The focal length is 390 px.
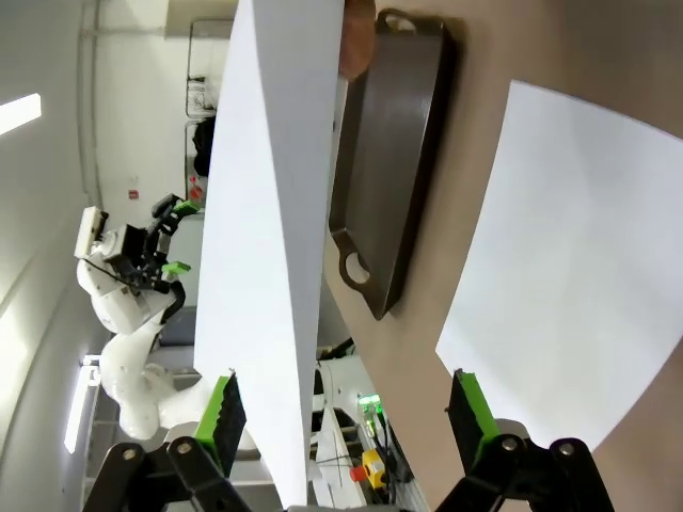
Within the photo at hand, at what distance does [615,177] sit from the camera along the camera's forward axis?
19.6 cm

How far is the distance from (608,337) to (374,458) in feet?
2.578

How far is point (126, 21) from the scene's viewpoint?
8.947 feet

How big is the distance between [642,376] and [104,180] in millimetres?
4499

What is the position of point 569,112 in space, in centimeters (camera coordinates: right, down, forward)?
(15.9, -10.7, 22.5)

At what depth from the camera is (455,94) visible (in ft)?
1.181

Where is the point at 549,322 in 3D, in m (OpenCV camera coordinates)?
(0.154, 0.044, 0.259)

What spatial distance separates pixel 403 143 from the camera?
0.468 metres

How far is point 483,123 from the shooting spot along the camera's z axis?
1.056 feet

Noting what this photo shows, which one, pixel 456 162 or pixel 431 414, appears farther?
pixel 431 414

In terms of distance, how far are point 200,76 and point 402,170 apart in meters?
3.596

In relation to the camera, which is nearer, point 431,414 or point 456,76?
point 456,76

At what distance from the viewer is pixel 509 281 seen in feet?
0.995

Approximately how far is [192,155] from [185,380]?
7.732 feet

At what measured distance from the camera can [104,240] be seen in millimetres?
510

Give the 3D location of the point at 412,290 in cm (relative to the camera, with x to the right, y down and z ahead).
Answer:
(8.5, 3.3, 47.3)

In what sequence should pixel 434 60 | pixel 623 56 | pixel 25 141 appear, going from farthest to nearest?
1. pixel 25 141
2. pixel 434 60
3. pixel 623 56

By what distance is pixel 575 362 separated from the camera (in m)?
0.232

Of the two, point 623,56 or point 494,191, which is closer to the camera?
point 623,56

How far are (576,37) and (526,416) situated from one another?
0.970 feet

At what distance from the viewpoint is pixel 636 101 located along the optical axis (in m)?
0.170

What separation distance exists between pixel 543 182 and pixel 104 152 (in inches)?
168.13

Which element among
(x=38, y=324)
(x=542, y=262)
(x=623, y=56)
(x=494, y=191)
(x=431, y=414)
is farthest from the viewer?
(x=38, y=324)
